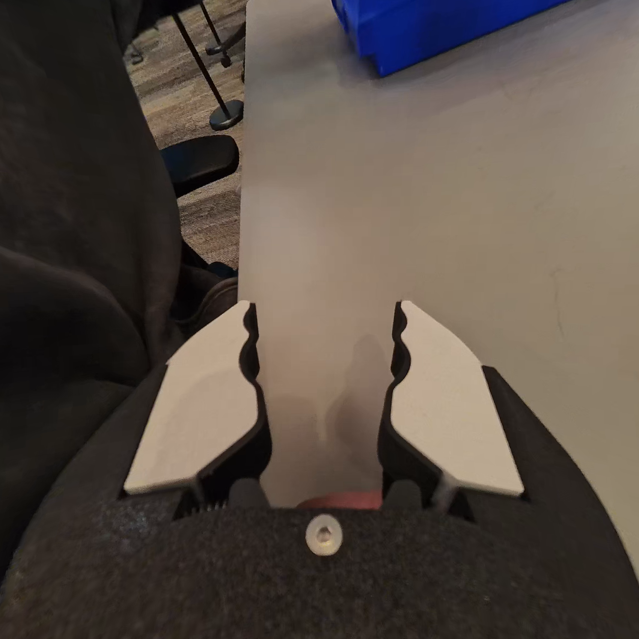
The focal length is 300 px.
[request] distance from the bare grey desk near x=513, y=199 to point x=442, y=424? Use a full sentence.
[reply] Point x=442, y=424 lies at a distance from the bare grey desk near x=513, y=199 of about 0.205 meters.
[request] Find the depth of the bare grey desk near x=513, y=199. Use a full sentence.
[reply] The bare grey desk near x=513, y=199 has a depth from the camera of 0.209 meters.
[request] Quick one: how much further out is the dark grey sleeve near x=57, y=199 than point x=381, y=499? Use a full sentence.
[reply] The distance from the camera to the dark grey sleeve near x=57, y=199 exceeds that to point x=381, y=499 by 0.067 meters.
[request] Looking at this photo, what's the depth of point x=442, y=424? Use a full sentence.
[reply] From the lens, point x=442, y=424 is about 0.071 meters away.
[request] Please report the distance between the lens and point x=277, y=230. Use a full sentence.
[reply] Point x=277, y=230 sits 0.264 meters from the camera.
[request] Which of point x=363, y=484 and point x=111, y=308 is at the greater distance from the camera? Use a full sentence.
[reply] Between point x=363, y=484 and point x=111, y=308, the object deeper in the scene is point x=111, y=308.
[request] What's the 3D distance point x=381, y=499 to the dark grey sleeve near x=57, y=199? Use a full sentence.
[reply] The dark grey sleeve near x=57, y=199 lies at a distance from point x=381, y=499 of about 0.287 meters.
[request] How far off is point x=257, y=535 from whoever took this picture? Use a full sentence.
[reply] The distance between the lens and point x=257, y=535 is 0.049 meters.
